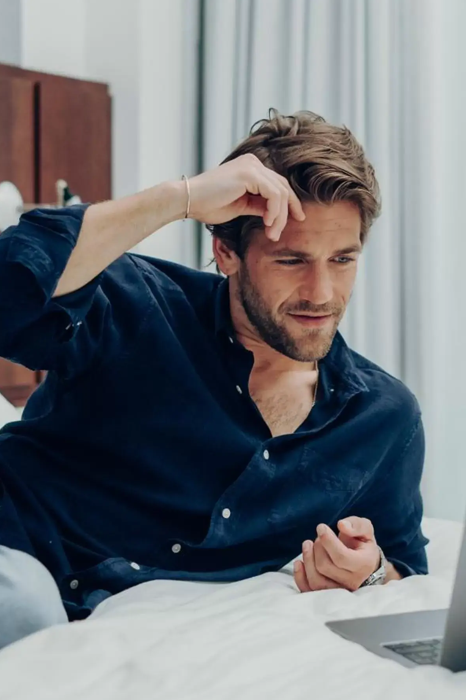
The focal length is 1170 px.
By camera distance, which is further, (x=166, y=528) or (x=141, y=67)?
(x=141, y=67)

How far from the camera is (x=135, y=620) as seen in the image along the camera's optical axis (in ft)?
4.17

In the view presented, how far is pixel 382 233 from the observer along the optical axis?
9.54 feet

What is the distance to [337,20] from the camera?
305 cm

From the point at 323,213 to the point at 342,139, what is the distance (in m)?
0.18

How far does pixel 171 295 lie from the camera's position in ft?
5.82

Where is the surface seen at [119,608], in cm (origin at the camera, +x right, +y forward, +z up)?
(-14, 141, -31)

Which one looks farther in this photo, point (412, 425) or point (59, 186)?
point (59, 186)

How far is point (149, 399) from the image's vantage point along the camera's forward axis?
1.68m

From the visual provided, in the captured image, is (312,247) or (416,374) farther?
(416,374)

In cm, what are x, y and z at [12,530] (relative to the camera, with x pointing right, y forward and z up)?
(-29, 154, -23)

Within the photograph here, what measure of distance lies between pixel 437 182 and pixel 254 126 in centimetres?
54

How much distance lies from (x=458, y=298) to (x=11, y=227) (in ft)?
5.22

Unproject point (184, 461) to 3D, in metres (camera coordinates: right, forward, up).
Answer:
(-0.07, 1.68, -0.16)

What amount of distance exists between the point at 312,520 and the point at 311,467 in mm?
76

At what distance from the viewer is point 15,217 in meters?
2.73

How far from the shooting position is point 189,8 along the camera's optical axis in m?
3.27

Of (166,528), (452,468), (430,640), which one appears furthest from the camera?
(452,468)

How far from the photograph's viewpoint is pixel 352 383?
71.0 inches

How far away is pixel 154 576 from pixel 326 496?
0.94ft

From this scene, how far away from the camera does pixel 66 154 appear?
296cm

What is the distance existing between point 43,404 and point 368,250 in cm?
138

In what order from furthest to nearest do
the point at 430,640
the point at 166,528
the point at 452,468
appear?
1. the point at 452,468
2. the point at 166,528
3. the point at 430,640
